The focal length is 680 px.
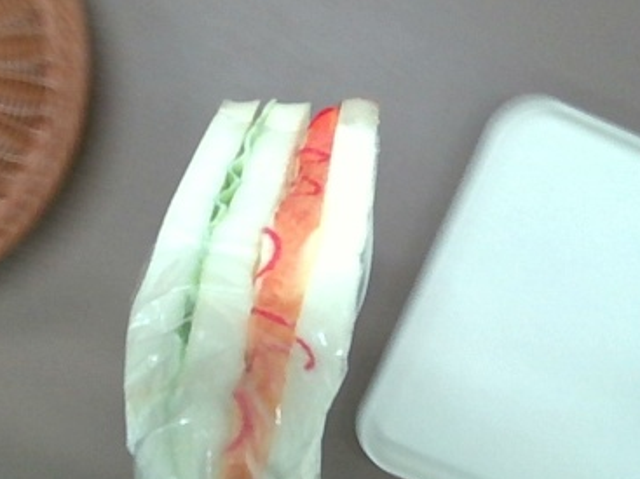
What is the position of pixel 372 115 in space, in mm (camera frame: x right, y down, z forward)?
(15, -35, 194)

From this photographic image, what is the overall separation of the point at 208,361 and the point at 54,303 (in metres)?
0.354

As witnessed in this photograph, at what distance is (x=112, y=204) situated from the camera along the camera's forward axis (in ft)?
1.464

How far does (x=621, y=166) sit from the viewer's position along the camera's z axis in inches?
17.61

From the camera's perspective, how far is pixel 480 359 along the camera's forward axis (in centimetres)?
45.7

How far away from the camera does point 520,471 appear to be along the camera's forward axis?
18.31 inches

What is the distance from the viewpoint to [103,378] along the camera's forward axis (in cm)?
45.8

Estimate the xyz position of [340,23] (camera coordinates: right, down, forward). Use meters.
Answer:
(0.013, -0.139, 0.439)

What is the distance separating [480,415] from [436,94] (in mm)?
215

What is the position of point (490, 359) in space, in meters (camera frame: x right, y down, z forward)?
(0.113, 0.080, 0.458)

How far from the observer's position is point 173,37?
0.438 metres

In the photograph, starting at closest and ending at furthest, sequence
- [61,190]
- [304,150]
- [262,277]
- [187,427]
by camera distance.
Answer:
1. [187,427]
2. [262,277]
3. [304,150]
4. [61,190]

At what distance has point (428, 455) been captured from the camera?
0.463 metres

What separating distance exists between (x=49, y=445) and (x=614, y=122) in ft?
1.438

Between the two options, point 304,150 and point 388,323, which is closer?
point 304,150

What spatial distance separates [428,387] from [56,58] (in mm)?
312

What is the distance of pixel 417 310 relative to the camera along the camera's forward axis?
0.454 meters

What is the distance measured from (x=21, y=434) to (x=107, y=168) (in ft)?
0.653

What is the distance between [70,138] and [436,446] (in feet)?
1.018

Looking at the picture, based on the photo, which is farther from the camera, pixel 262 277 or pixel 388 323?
pixel 388 323

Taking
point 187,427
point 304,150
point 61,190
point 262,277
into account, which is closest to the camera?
point 187,427

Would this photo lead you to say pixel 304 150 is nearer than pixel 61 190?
Yes

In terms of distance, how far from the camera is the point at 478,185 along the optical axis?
0.447 metres
